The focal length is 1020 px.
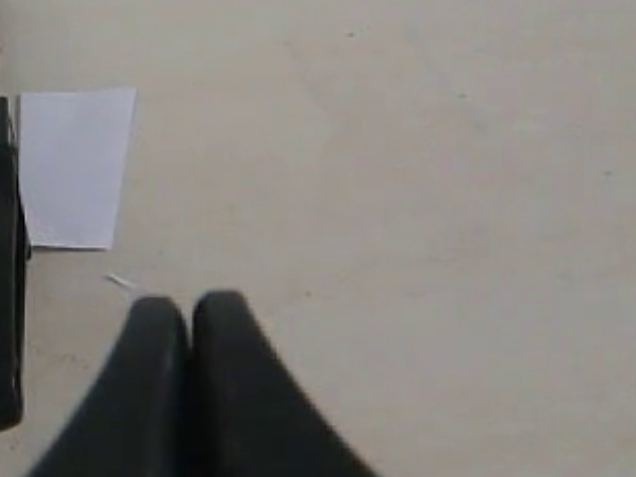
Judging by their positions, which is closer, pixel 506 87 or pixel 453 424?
pixel 453 424

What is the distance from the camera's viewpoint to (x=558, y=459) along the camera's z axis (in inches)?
13.11

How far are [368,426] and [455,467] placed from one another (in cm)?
2.8

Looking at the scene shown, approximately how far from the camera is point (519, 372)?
1.168ft

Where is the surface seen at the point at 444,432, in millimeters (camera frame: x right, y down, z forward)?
(38, 59, 339)

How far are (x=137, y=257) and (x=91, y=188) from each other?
4.8 centimetres

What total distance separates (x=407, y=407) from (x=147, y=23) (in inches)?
10.61

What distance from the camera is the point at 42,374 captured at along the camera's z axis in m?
0.352

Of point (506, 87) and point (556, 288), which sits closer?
point (556, 288)

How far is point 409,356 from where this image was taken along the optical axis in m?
0.360

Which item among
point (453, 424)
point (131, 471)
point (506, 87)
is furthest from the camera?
point (506, 87)

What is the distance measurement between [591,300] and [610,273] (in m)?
0.016

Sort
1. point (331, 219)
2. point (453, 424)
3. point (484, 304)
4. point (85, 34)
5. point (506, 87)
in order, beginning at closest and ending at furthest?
point (453, 424) → point (484, 304) → point (331, 219) → point (506, 87) → point (85, 34)

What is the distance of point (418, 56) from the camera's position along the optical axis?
49.4 centimetres

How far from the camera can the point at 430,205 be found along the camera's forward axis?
16.37 inches

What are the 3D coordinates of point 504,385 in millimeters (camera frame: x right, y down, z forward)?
(59, 46, 352)

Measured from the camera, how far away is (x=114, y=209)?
0.414 meters

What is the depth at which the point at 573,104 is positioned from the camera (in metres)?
0.465

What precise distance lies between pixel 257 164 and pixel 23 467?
6.49 inches

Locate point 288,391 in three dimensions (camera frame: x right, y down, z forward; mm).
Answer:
(-3, 14, 96)

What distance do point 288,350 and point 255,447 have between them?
276mm

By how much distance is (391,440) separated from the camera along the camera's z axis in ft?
1.102

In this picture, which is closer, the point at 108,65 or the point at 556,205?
the point at 556,205
